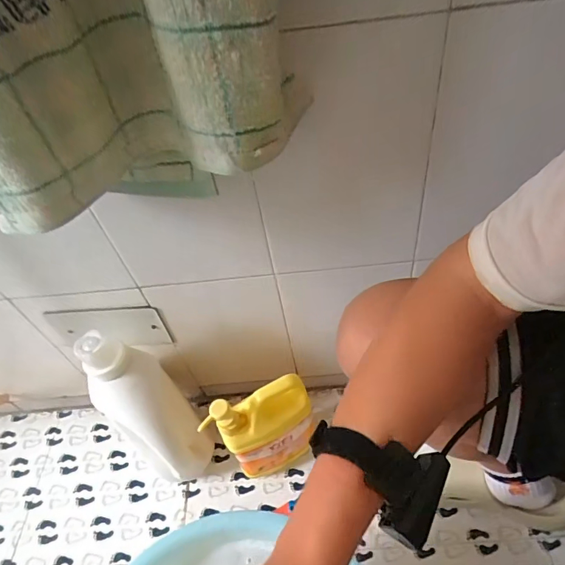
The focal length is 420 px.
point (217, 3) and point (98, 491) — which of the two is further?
point (98, 491)

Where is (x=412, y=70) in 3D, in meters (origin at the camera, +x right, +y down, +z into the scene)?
(0.127, -0.204, 0.420)

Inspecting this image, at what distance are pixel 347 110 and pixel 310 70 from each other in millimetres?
61

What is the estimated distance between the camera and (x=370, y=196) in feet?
1.799

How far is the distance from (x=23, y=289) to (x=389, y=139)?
21.69 inches

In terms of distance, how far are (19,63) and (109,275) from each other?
34.5 centimetres

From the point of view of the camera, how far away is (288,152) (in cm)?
49.3

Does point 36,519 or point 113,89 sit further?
point 36,519

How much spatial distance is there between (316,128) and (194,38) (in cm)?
18.0

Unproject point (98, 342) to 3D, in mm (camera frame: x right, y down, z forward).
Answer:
(-251, 85, 595)

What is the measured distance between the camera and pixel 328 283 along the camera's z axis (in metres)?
0.649

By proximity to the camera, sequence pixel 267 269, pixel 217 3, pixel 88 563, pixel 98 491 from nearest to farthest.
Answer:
pixel 217 3 < pixel 267 269 < pixel 88 563 < pixel 98 491

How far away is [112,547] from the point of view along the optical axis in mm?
729

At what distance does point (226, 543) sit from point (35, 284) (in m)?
0.447

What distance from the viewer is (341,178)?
0.527m

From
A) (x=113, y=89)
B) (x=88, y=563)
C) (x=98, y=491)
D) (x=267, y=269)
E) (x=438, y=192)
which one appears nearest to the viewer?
(x=113, y=89)

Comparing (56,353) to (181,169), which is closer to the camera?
(181,169)

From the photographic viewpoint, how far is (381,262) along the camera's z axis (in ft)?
2.026

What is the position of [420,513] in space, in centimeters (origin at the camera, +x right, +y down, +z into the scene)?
(10.2, 17.1, 29.1)

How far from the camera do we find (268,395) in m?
0.630

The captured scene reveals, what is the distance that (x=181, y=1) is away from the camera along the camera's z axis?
0.299 m

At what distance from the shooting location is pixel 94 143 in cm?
38.8

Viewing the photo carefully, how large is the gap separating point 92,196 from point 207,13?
0.607ft
